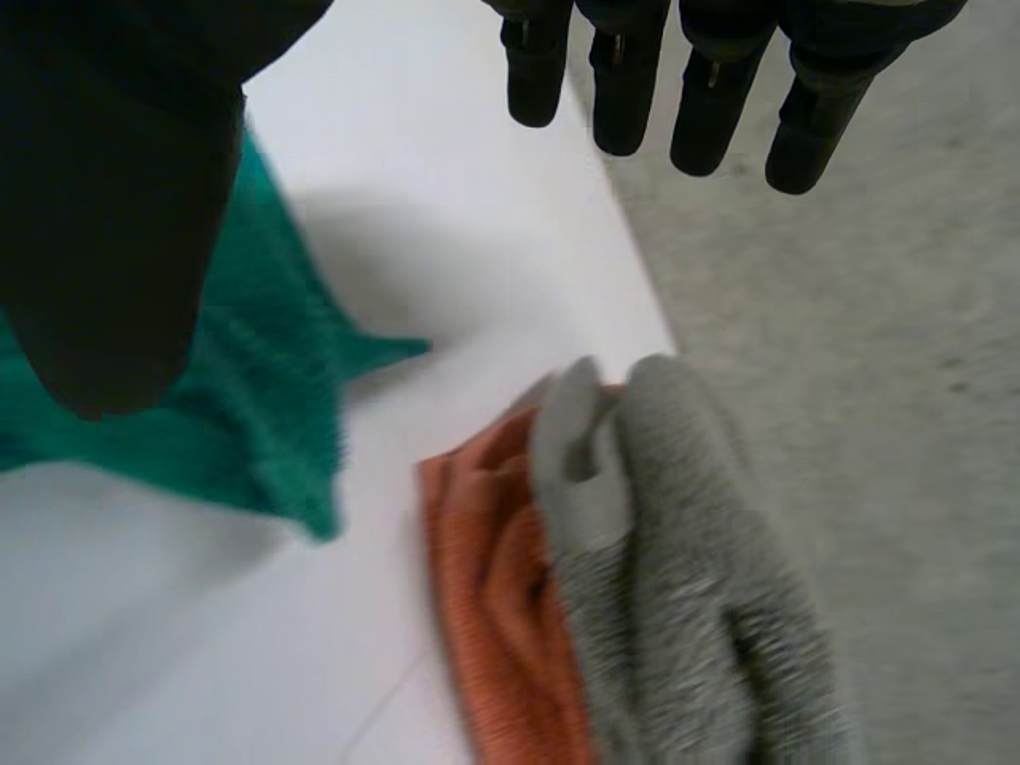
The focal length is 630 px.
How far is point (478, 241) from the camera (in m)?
0.340
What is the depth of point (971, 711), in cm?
59.7
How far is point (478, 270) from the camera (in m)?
0.331
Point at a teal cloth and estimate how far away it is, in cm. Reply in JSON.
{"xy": [243, 437], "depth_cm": 18.2}
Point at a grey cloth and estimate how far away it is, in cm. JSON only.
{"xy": [703, 646], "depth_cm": 14.1}
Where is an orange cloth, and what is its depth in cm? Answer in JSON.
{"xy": [504, 625], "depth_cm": 21.2}
